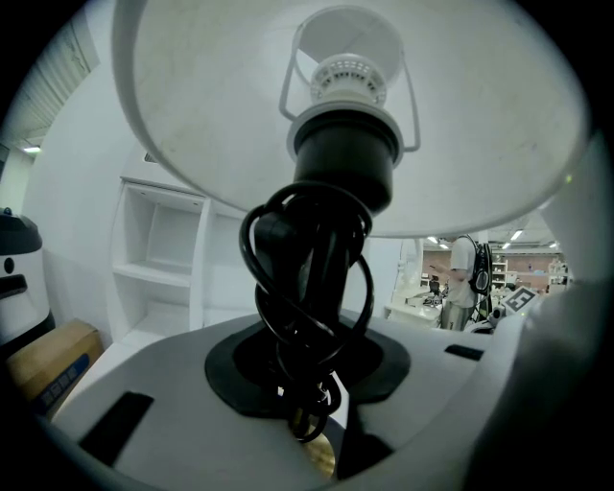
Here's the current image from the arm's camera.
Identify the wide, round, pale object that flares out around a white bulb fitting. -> It is a lampshade.
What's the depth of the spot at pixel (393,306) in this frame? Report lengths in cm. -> 113.3
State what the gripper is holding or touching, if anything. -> The gripper doesn't clearly appear to be holding anything, though a lamp stands right in front of the camera.
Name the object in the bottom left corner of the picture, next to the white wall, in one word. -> Box
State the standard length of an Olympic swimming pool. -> 50 metres
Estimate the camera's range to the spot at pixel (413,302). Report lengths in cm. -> 112.1
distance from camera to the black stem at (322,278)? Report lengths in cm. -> 7.6
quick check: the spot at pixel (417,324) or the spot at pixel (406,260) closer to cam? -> spot at pixel (417,324)
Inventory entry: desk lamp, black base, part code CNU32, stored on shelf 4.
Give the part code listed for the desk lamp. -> CNU32
